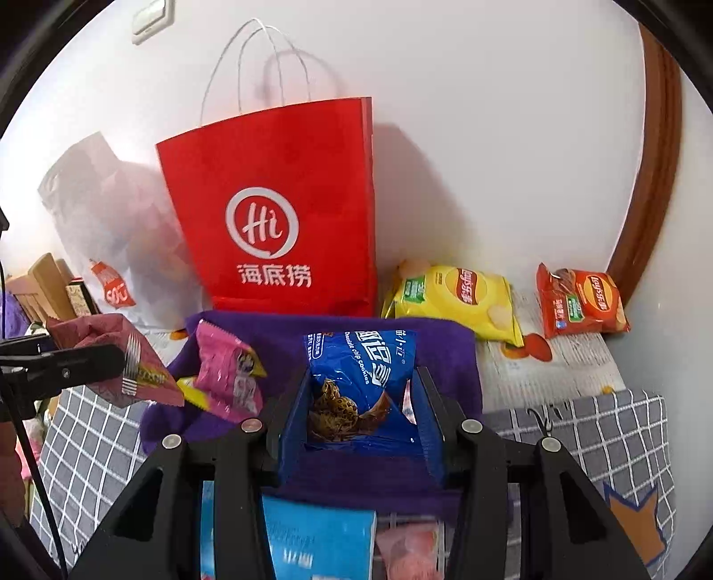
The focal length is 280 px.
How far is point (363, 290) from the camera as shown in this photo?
0.999 feet

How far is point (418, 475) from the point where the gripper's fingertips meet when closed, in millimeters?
146

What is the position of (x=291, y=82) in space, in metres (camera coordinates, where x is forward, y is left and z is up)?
(0.246, 0.085, 0.267)

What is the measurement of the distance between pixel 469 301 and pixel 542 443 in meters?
0.29

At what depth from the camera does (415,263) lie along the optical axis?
1.268 feet

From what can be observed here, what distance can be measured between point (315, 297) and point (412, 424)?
23.6cm

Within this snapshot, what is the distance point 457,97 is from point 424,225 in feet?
0.61

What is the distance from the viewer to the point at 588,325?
315 millimetres

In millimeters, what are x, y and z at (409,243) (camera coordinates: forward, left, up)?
(390, -69, 86)

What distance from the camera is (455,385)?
256mm

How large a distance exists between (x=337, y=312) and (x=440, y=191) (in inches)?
8.26

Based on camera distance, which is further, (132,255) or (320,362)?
(132,255)

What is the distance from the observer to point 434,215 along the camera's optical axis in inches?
14.15

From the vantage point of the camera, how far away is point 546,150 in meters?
0.27

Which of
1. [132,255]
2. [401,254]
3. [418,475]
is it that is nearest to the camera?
[418,475]

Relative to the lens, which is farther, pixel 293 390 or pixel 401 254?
pixel 401 254

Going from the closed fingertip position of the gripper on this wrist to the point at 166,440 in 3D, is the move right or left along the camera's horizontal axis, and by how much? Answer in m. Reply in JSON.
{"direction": "left", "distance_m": 0.062}

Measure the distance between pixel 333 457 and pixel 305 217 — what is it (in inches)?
9.05

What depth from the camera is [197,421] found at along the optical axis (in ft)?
0.81

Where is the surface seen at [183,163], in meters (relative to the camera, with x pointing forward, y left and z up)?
(0.216, 0.187, 0.145)

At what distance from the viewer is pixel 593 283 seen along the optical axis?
33.3 centimetres

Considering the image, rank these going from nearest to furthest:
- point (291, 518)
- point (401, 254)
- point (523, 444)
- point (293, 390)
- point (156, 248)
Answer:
1. point (523, 444)
2. point (293, 390)
3. point (291, 518)
4. point (156, 248)
5. point (401, 254)

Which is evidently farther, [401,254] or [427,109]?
[401,254]

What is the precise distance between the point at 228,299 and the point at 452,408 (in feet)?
1.10

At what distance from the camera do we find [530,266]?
1.293 ft

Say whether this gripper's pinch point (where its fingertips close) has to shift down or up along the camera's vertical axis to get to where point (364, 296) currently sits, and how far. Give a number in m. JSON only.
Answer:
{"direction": "up", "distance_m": 0.044}

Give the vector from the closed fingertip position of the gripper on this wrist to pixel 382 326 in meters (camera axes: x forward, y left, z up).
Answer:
(0.192, -0.023, 0.009)
